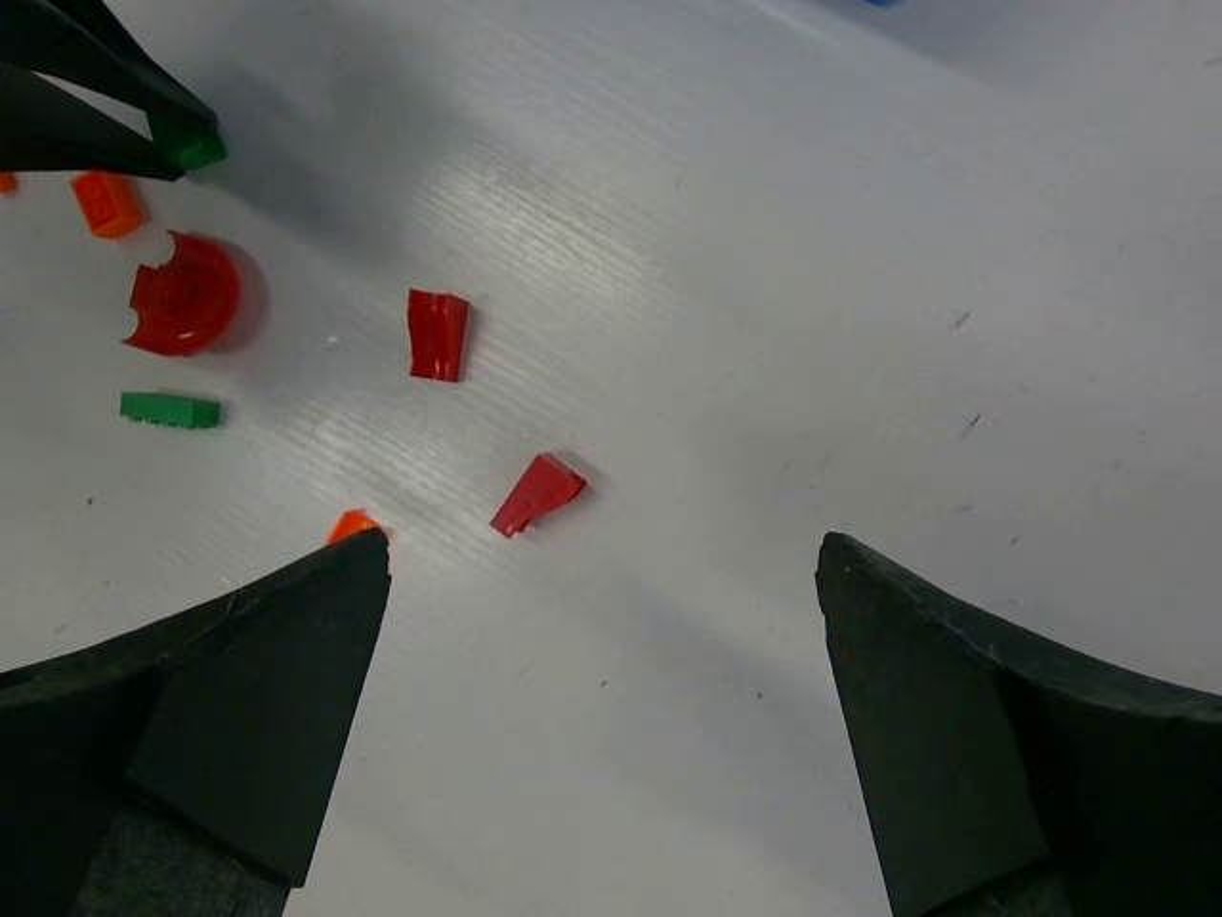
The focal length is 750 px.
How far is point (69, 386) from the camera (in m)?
0.314
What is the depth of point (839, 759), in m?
0.275
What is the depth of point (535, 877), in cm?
29.5
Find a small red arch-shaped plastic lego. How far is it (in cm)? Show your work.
Position in the image: (184, 300)
Edge pixels: (174, 353), (198, 235)
Span in pixels = √((198 - 174)² + (353 - 235)²) = 120 px
Physical span ≈ 4.8 cm
Distance = focal length × physical span / span in pixels = 750 × 4.8 / 120 = 30.0 cm
